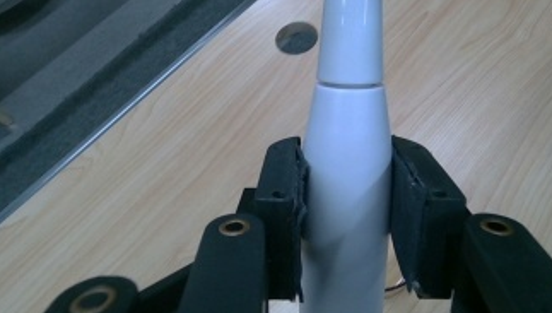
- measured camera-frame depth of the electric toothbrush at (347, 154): 8.8 centimetres
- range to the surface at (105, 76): 126.8 centimetres
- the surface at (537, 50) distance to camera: 34.4 centimetres
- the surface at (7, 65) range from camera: 137.8 centimetres
